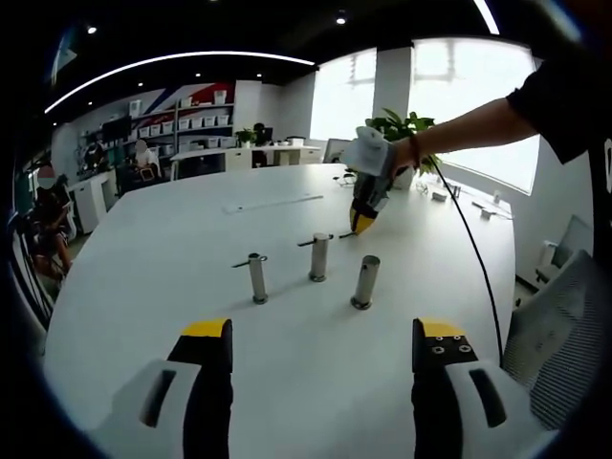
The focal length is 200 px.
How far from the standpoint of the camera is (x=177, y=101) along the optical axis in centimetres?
327.9

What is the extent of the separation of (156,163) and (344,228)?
14.807 feet

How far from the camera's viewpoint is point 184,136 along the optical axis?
3787mm

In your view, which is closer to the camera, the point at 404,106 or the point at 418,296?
the point at 418,296

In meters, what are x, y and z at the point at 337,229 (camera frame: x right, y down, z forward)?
(0.041, -0.007, 0.423)

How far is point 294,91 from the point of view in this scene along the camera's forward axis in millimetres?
4426

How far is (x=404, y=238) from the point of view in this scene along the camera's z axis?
1.329ft

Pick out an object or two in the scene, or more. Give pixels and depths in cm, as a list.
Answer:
- pins (320,256): 25.4 cm

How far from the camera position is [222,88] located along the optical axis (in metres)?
3.94

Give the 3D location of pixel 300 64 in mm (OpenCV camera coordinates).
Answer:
(-415, -4125, 3697)

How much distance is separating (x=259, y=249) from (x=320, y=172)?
77.0 centimetres

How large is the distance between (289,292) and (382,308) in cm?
11.8

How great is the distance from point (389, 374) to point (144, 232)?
1.697 feet

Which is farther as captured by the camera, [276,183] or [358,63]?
[358,63]

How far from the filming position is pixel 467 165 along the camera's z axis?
1.76 meters

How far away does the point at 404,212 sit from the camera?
55.7cm

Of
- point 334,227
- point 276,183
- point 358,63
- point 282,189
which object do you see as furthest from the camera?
point 358,63

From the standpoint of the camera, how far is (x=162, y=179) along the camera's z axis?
305.0 centimetres
